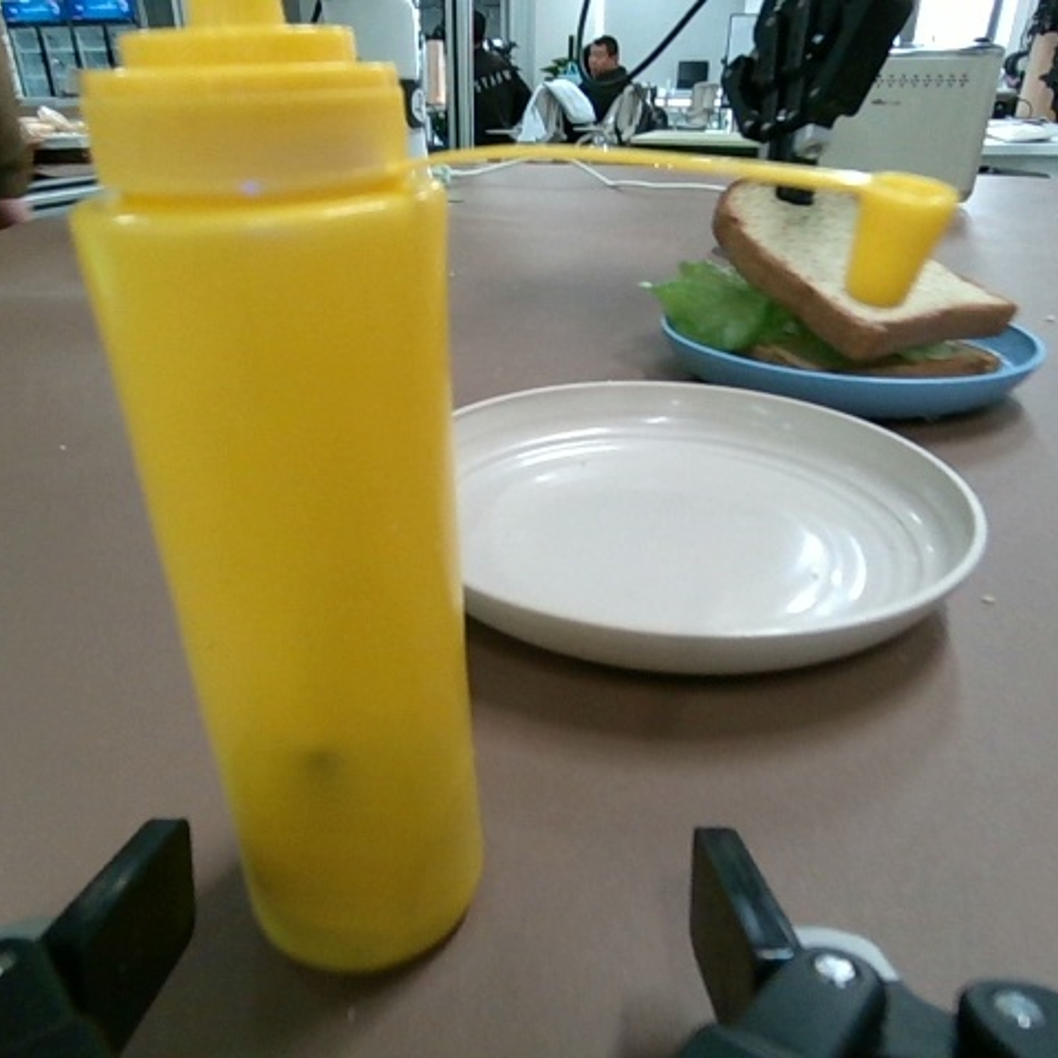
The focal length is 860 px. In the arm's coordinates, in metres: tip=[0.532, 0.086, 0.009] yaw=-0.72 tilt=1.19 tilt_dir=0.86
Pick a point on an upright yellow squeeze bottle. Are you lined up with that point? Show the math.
Upright yellow squeeze bottle: at (281, 486)
Spot straight below the gripper: (449, 842)
Gap right in the picture ≈ -0.015 m
Gap up in the picture ≈ -0.019 m (measured parallel to the ground, though from here the point appears above the landing spot)
Picture right, in the arm's axes = (cos(yaw), sin(yaw)) = (cos(-0.72), sin(-0.72)) = (0.752, -0.659)
Picture up, in the arm's axes = (-sin(yaw), cos(yaw)) = (0.659, 0.752)
Move = gap right × picture right + gap up × picture up = -0.015 × (0.752, -0.659) + (-0.019) × (0.659, 0.752) = (-0.024, -0.004) m
New position = tip + move = (0.532, 0.086) + (-0.024, -0.004) = (0.508, 0.082) m
Length of the move = √((-0.024)² + (-0.004)²) = 0.024 m
Lined up (within 0.02 m)? 0.024 ≥ 0.02, so no
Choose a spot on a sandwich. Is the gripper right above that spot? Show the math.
Sandwich: at (814, 265)
Spot straight below the gripper: (449, 842)
Gap right in the picture ≈ 0.170 m
Gap up in the picture ≈ 0.317 m
Picture right, in the arm's axes = (cos(yaw), sin(yaw)) = (cos(-0.72), sin(-0.72)) = (0.752, -0.659)
Picture up, in the arm's axes = (-sin(yaw), cos(yaw)) = (0.659, 0.752)
Move = gap right × picture right + gap up × picture up = 0.170 × (0.752, -0.659) + 0.317 × (0.659, 0.752) = (0.337, 0.126) m
New position = tip + move = (0.532, 0.086) + (0.337, 0.126) = (0.869, 0.212) m
Length of the move = √(0.337² + 0.126²) = 0.360 m
Lined up (within 0.02 m)? 0.360 ≥ 0.02, so no
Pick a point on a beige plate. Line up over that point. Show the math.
Beige plate: at (710, 519)
Spot straight below the gripper: (449, 842)
Gap right in the picture ≈ 0.088 m
Gap up in the picture ≈ 0.159 m
Picture right, in the arm's axes = (cos(yaw), sin(yaw)) = (cos(-0.72), sin(-0.72)) = (0.752, -0.659)
Picture up, in the arm's axes = (-sin(yaw), cos(yaw)) = (0.659, 0.752)
Move = gap right × picture right + gap up × picture up = 0.088 × (0.752, -0.659) + 0.159 × (0.659, 0.752) = (0.171, 0.062) m
New position = tip + move = (0.532, 0.086) + (0.171, 0.062) = (0.703, 0.148) m
Length of the move = √(0.171² + 0.062²) = 0.182 m
Lined up before moving (within 0.02 m)? 0.182 ≥ 0.02, so no
